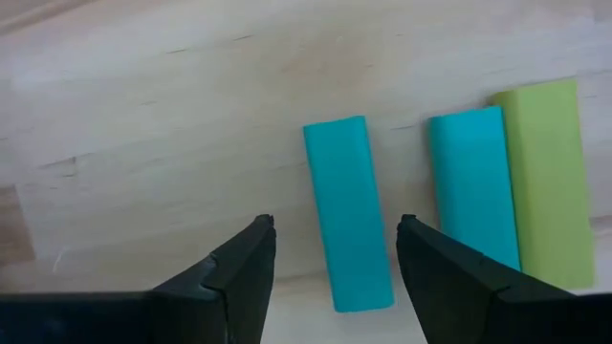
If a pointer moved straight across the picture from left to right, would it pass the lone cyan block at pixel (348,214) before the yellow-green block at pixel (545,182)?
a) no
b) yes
b
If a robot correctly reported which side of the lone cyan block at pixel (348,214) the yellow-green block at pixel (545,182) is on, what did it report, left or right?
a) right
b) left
a
